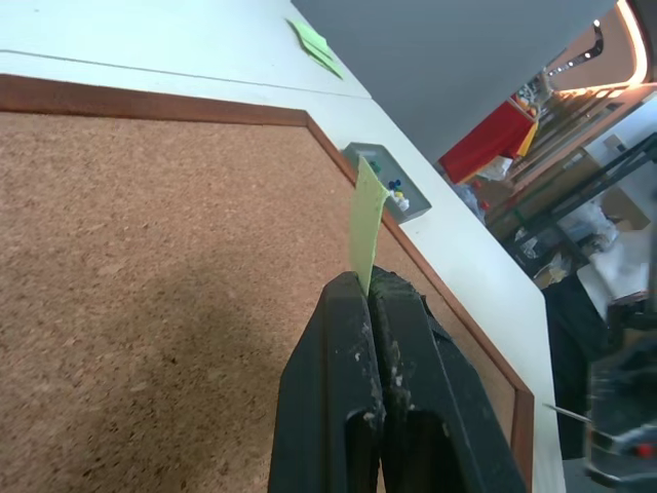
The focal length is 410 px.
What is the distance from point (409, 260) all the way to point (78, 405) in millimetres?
242

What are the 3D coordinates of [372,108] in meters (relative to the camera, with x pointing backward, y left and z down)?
(-0.572, -0.063, -0.200)

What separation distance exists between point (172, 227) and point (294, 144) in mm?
149

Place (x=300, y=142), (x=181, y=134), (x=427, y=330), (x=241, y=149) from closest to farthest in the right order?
(x=427, y=330)
(x=181, y=134)
(x=241, y=149)
(x=300, y=142)

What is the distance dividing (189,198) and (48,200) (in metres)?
0.06

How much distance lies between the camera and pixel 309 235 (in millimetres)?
229

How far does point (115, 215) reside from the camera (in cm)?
14.7

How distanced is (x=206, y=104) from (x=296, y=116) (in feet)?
0.32

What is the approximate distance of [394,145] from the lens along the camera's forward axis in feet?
1.74

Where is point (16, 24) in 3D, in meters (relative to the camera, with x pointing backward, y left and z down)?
(-0.189, 0.147, -0.107)

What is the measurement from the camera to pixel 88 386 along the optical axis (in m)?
0.11

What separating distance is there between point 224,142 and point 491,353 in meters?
0.24

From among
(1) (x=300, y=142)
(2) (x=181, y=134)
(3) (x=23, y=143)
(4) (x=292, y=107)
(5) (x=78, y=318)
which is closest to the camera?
(5) (x=78, y=318)

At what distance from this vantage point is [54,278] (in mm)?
118

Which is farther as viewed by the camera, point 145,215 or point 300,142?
point 300,142

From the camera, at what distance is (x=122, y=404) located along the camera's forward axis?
0.11 metres

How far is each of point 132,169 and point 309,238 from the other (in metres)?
0.10

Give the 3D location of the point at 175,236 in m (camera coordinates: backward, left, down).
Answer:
(-0.160, 0.061, -0.005)

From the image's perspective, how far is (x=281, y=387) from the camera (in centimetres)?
6.3

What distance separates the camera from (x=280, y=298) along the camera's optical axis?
0.592 feet

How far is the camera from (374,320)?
0.238 feet

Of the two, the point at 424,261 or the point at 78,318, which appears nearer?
the point at 78,318
